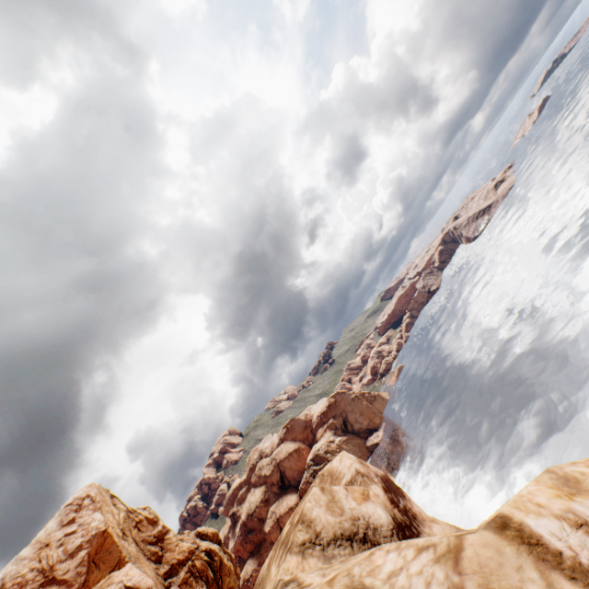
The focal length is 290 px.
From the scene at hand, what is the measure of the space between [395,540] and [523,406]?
56.1 metres

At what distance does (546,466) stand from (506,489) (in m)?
6.54

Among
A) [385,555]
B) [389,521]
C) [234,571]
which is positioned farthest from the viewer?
[234,571]

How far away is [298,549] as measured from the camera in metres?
2.96

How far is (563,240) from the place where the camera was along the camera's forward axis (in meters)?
62.2

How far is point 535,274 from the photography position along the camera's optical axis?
213 feet

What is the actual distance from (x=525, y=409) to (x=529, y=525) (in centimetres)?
5658

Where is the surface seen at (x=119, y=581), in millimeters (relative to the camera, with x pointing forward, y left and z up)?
(9727, 5790, -9468)

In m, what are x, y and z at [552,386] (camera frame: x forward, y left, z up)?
(41.94, -36.76, -13.17)

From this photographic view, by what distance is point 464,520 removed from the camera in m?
42.8

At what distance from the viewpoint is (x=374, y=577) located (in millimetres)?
1881

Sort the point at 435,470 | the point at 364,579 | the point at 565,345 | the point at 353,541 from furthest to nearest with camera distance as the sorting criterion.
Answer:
1. the point at 435,470
2. the point at 565,345
3. the point at 353,541
4. the point at 364,579

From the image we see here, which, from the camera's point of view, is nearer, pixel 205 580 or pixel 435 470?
pixel 205 580

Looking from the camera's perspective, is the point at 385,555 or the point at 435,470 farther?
the point at 435,470

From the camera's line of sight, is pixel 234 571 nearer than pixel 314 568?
No

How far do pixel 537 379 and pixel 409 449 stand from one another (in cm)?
3823

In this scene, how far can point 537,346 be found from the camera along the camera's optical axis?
164 feet

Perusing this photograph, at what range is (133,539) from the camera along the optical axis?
35.6 m

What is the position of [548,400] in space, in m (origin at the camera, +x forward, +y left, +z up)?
(41.12, -35.53, -14.84)

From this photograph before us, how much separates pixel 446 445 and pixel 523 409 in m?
19.0

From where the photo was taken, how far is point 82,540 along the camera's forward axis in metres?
29.9

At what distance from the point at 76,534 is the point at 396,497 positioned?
1655 inches

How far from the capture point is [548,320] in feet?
168
